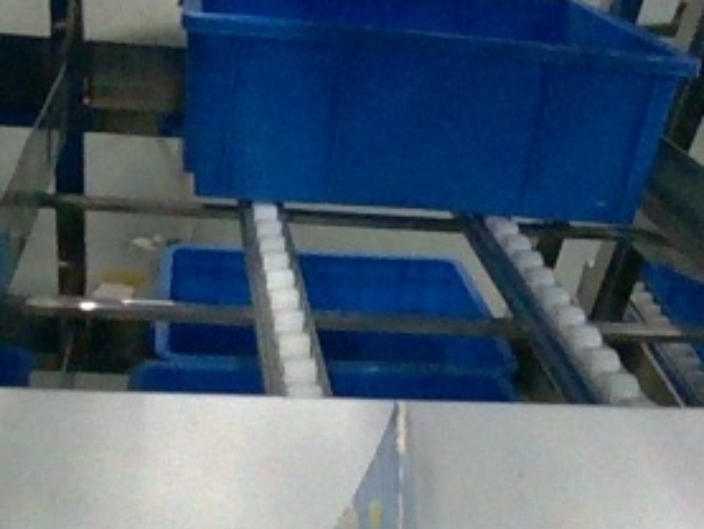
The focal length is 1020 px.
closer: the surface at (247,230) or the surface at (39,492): The surface at (39,492)
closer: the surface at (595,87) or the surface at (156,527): The surface at (156,527)
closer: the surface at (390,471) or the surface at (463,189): The surface at (390,471)
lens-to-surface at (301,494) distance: 49.6 cm
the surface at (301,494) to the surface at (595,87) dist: 58.3 cm
